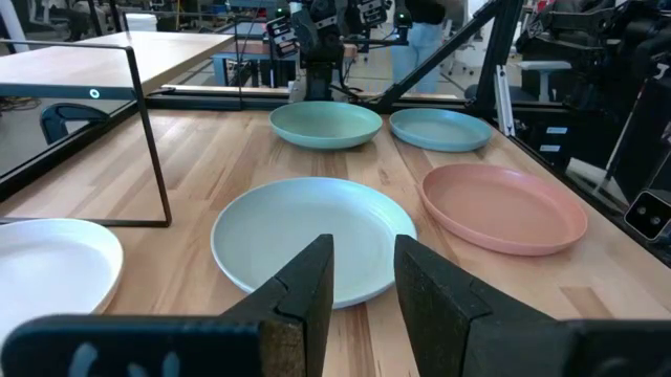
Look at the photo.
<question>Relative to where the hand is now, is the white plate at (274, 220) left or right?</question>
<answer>left</answer>
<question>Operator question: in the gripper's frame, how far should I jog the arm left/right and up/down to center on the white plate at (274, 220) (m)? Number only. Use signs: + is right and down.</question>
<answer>[-0.083, 0.106]</answer>
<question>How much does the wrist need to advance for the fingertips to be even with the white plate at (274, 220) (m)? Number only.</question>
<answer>0.253</answer>
